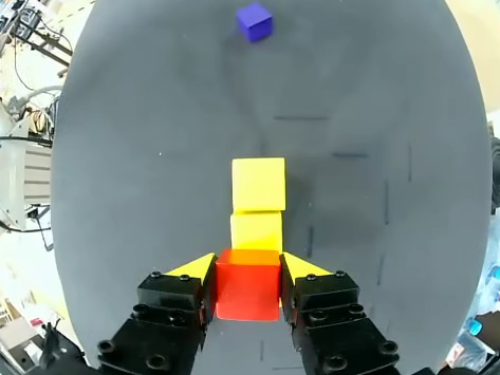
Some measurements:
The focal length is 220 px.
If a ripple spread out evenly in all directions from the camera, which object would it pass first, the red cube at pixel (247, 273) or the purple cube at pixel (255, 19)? The red cube.
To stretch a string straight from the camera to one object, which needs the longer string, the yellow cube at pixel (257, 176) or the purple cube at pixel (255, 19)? The purple cube.
